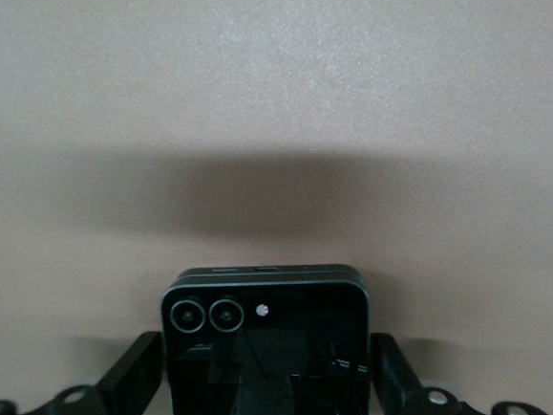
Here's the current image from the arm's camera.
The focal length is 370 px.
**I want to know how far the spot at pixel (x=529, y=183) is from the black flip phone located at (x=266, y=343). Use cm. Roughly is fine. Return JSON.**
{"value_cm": 11}

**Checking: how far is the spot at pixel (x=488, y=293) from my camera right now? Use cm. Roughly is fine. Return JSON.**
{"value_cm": 13}

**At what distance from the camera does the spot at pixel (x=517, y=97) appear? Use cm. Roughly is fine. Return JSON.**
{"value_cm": 12}

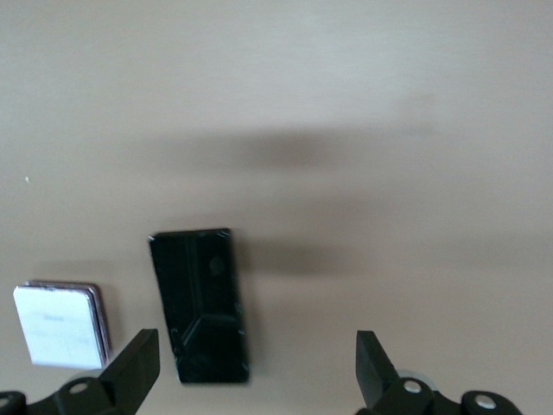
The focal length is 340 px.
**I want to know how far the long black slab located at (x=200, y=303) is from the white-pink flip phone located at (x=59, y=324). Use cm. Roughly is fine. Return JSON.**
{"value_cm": 15}

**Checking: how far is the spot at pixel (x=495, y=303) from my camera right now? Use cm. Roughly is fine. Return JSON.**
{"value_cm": 29}

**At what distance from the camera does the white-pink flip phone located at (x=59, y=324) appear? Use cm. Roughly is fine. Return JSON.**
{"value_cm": 32}

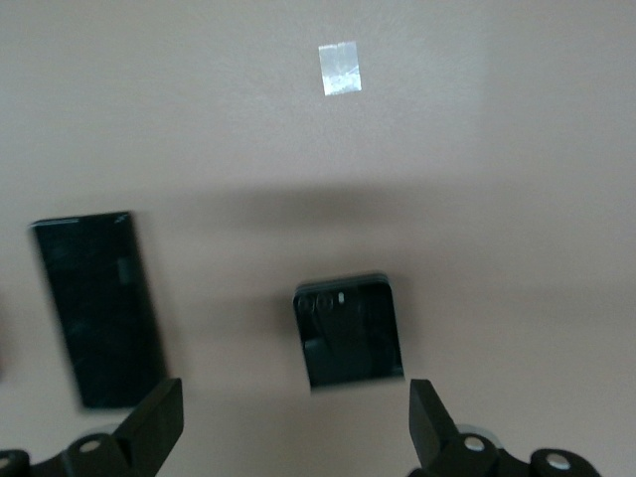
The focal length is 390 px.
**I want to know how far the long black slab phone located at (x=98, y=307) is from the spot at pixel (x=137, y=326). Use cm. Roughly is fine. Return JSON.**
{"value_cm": 3}

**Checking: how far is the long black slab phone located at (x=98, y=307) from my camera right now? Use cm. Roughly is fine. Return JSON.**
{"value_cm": 29}

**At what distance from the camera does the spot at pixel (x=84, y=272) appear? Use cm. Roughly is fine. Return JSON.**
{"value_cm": 28}

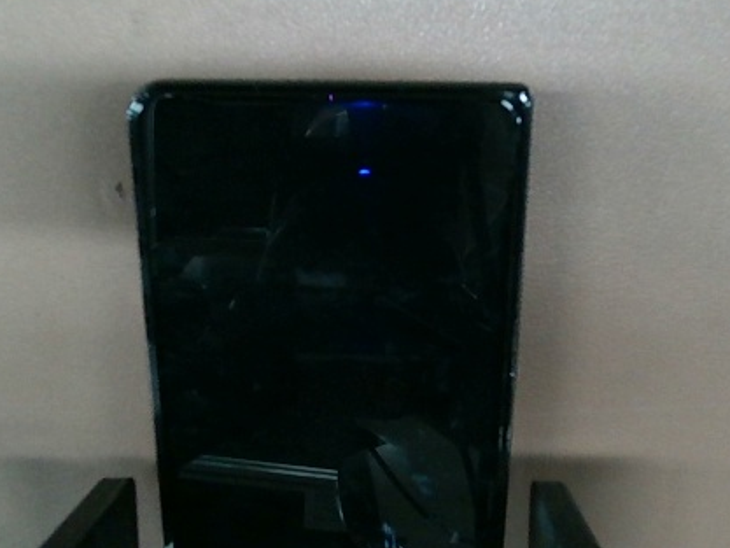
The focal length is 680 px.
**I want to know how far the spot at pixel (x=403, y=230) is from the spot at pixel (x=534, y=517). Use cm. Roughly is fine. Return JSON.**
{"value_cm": 7}

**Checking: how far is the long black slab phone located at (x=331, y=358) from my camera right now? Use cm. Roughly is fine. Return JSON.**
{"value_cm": 13}

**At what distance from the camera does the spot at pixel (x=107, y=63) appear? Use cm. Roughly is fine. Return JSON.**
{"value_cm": 12}

